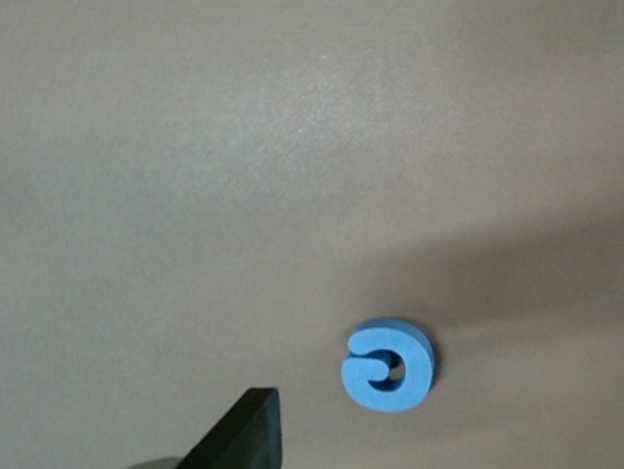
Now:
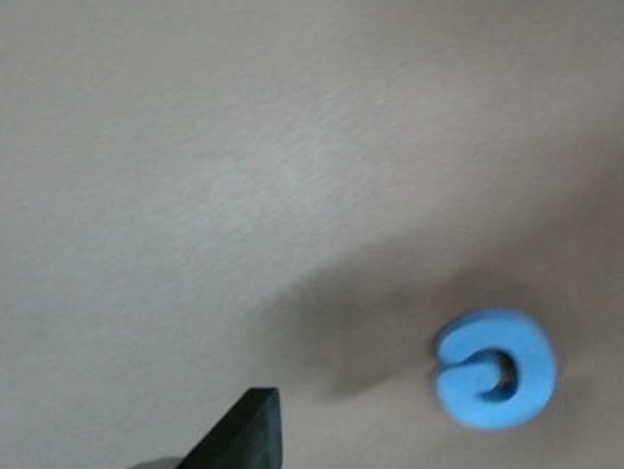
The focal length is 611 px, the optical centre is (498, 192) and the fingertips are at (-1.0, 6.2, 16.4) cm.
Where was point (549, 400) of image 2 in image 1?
[422, 400]
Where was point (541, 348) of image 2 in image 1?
[424, 360]
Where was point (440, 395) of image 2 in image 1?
[342, 376]
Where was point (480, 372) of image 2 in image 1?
[375, 365]
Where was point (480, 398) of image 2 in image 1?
[371, 385]
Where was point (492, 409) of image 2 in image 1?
[380, 395]
